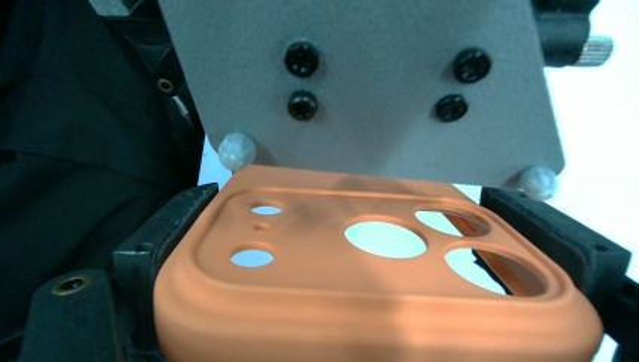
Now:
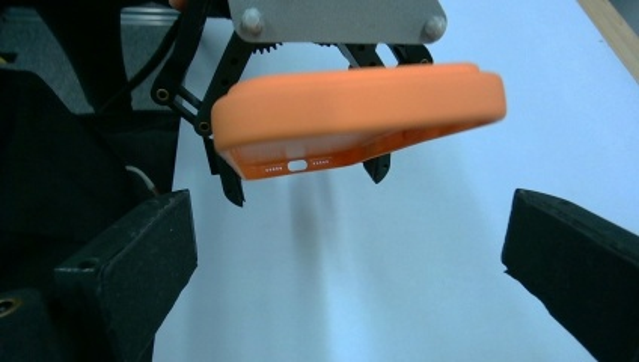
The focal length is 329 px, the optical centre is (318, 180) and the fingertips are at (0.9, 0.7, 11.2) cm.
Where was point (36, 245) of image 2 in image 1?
[71, 169]
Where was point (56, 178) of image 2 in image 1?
[88, 100]
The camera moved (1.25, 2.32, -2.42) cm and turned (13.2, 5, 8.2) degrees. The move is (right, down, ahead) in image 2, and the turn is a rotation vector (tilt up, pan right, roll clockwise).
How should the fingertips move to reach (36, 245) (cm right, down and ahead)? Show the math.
Same point in image 1: (71, 169)
Lens distortion: small
Corrected for the turn = (71, 169) rotated by (-13.2, -5, -8.2) degrees = (20, 290)
Disparity in y = 290 - 245 = 45 px
Pixels from centre = 290 - 180 = 110 px
Depth = (focal length × move down - pixels from centre × move ahead) / disparity = (329 × 2.32 - 110 × (-2.42)) / 45 = (763.28 - (-266.2)) / 45 = 1029.48 / 45 = 22.9 cm
Right of the camera ≈ -19.9 cm
Down from the camera ≈ 4.5 cm
From the fingertips = (right, down, depth) - fingertips = (-19.9, 4.5, 22.9) - (0.9, 0.7, 11.2) = (-20.8, 3.8, 11.7) cm
Between the fingers? no
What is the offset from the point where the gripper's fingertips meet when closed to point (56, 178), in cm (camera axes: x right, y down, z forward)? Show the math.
Same point in image 1: (88, 100)
Lens distortion: small
Corrected for the turn = (88, 100) rotated by (-13.2, -5, -8.2) degrees = (43, 211)
Disparity in y = 211 - 178 = 33 px
Pixels from centre = 211 - 180 = 31 px
Depth = (focal length × move down - pixels from centre × move ahead) / disparity = (329 × 2.32 - 31 × (-2.42)) / 33 = (763.28 - (-75.02)) / 33 = 838.3 / 33 = 25.4 cm
Right of the camera ≈ -20.5 cm
Down from the camera ≈ -0.1 cm
From the fingertips = (right, down, depth) - fingertips = (-20.5, -0.1, 25.4) - (0.9, 0.7, 11.2) = (-21.4, -0.8, 14.2) cm
Between the fingers? no
